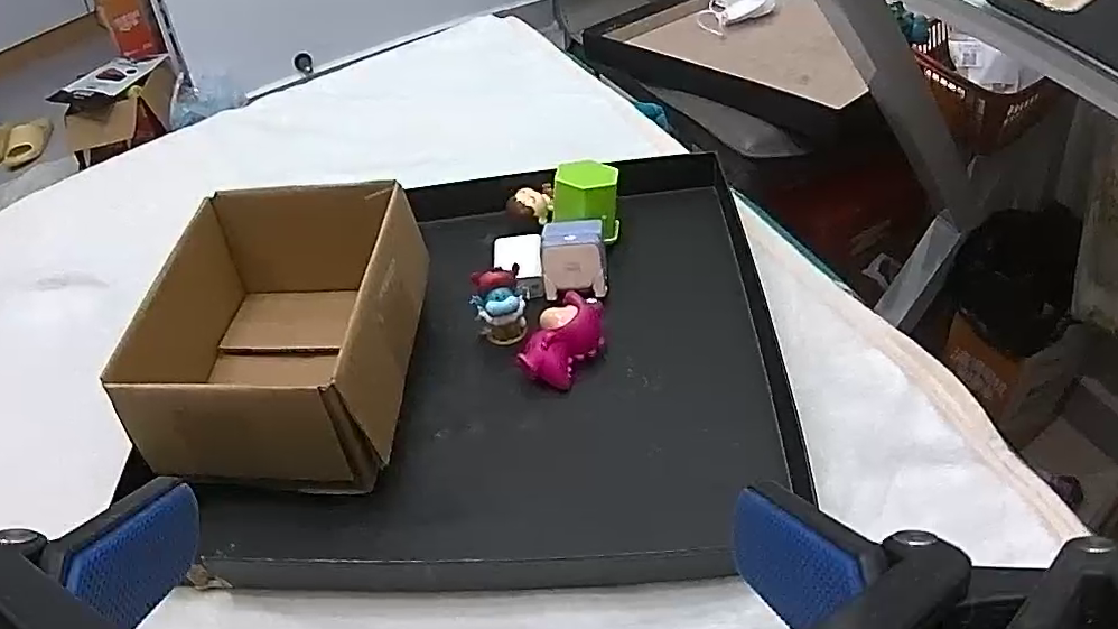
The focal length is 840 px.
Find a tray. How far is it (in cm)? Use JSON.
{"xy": [511, 483], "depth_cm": 47.3}
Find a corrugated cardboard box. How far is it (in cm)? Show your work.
Location: (262, 361)
Endpoints: (136, 314), (413, 342)
Apparent size = sqrt((413 - 136)^2 + (342 - 314)^2) = 278 px
Actual size ≈ 17.6 cm
Distance from the camera = focal length * actual size / apparent size = 840 * 17.6 / 278 = 53.2 cm
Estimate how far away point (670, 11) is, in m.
0.947
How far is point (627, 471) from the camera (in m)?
0.464
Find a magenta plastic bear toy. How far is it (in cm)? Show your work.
Location: (549, 357)
Endpoints: (534, 379), (599, 304)
Apparent size = sqrt((599 - 534)^2 + (379 - 304)^2) = 99 px
Actual size ≈ 6.2 cm
Distance from the camera = focal length * actual size / apparent size = 840 * 6.2 / 99 = 52.6 cm
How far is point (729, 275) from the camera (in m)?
0.564
